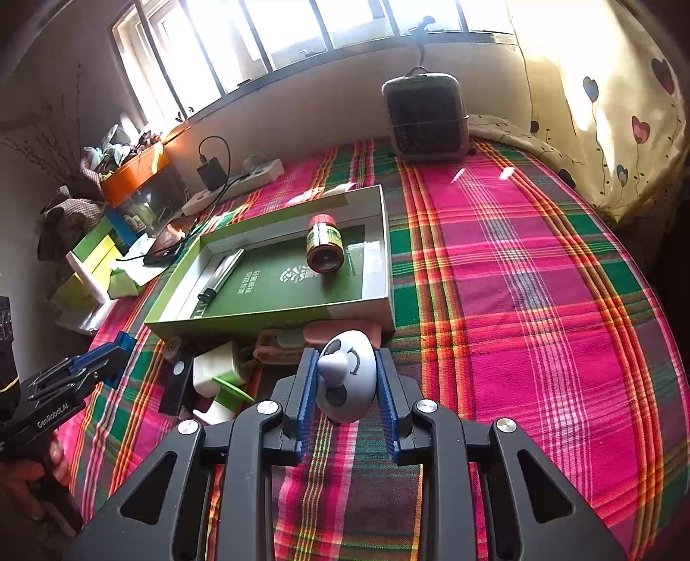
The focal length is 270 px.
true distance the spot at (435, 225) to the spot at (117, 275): 48 cm.
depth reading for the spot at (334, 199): 26 cm.
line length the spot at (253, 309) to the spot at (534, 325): 23 cm.
